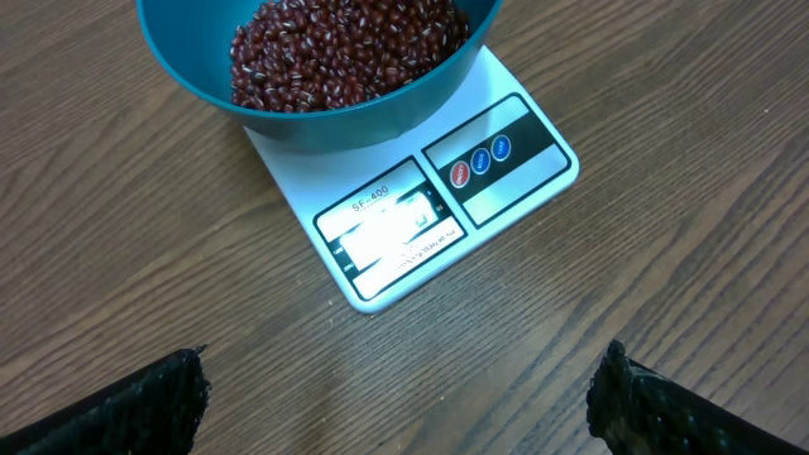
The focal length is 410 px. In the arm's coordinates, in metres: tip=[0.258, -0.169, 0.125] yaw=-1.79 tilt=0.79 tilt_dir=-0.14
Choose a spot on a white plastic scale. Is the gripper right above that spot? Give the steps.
White plastic scale: pixel (420, 195)
Going straight down, the gripper lands at: (424, 373)
Gap right in the picture ≈ 0.000 m
Gap up in the picture ≈ 0.094 m
Picture right, in the arm's axes = (cos(yaw), sin(yaw)) = (cos(-1.79), sin(-1.79)) = (-0.217, -0.976)
Picture up, in the arm's axes = (-sin(yaw), cos(yaw)) = (0.976, -0.217)
Move = gap right × picture right + gap up × picture up = 0.000 × (-0.217, -0.976) + 0.094 × (0.976, -0.217) = (0.092, -0.020) m
New position = tip + move = (0.258, -0.169) + (0.092, -0.020) = (0.350, -0.189) m
Length of the move = √(0.092² + (-0.020)²) = 0.094 m
Lined up (within 0.02 m)? 0.094 ≥ 0.02, so no
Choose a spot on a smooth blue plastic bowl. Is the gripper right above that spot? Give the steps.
Smooth blue plastic bowl: pixel (190, 27)
Going straight down, the gripper lands at: (424, 373)
Gap right in the picture ≈ -0.114 m
Gap up in the picture ≈ 0.165 m
Picture right, in the arm's axes = (cos(yaw), sin(yaw)) = (cos(-1.79), sin(-1.79)) = (-0.217, -0.976)
Picture up, in the arm's axes = (-sin(yaw), cos(yaw)) = (0.976, -0.217)
Move = gap right × picture right + gap up × picture up = -0.114 × (-0.217, -0.976) + 0.165 × (0.976, -0.217) = (0.186, 0.075) m
New position = tip + move = (0.258, -0.169) + (0.186, 0.075) = (0.444, -0.094) m
Length of the move = √(0.186² + 0.075²) = 0.201 m
Lined up (within 0.02 m)? 0.201 ≥ 0.02, so no
